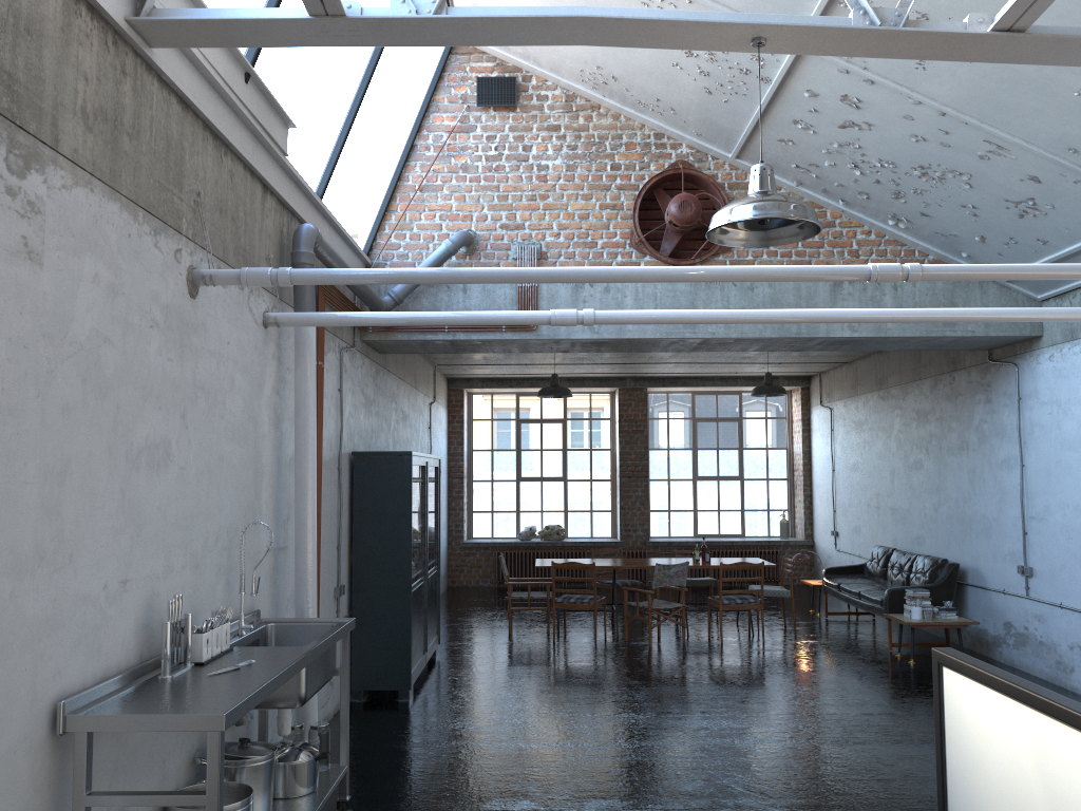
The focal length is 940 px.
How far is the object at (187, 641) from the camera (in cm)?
436.5
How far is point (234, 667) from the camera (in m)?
4.408
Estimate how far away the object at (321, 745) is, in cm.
570.1
